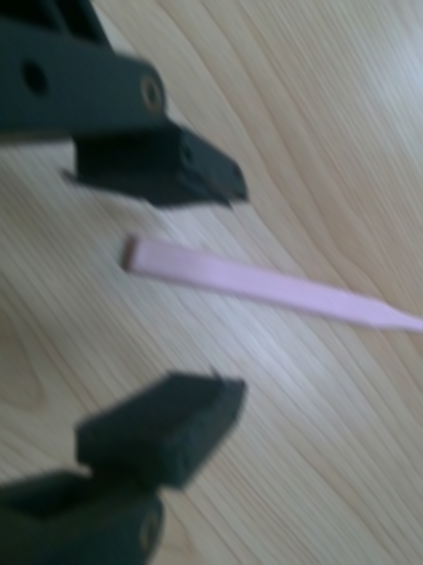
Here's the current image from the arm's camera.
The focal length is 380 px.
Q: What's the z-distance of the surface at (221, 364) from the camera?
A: 14.7cm
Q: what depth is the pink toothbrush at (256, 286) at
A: 14.6cm
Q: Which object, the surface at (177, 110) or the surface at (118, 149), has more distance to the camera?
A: the surface at (177, 110)
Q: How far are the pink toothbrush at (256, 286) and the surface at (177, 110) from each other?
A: 7.1cm
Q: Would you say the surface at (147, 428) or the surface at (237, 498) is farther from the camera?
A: the surface at (237, 498)
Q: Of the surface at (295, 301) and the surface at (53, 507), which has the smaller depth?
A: the surface at (53, 507)
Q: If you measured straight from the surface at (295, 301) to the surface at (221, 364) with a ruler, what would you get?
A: 3.9cm
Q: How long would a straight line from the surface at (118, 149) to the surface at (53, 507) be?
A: 6.8cm
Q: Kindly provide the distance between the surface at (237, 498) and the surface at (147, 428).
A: 9.6cm
